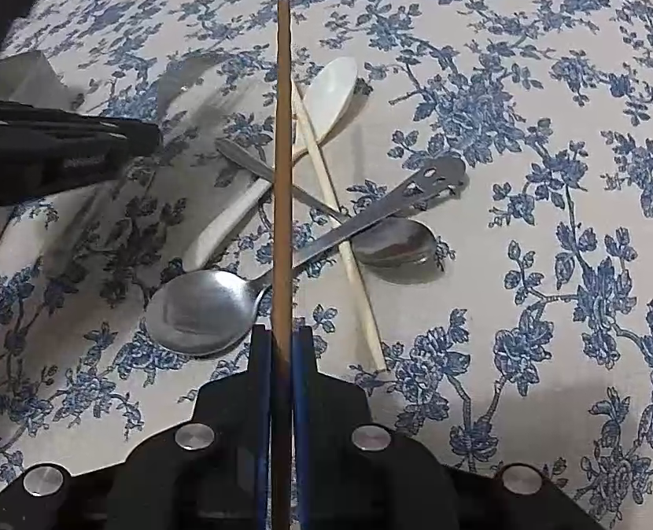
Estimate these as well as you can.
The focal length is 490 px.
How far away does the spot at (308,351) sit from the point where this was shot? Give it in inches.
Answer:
About 4.4 in.
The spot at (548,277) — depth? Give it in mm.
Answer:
That's 200 mm.
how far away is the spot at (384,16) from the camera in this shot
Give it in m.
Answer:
The spot at (384,16) sits about 0.332 m away.
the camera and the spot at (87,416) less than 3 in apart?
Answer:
No
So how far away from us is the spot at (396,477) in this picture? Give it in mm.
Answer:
It's 73 mm away.
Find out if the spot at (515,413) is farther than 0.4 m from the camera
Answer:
No
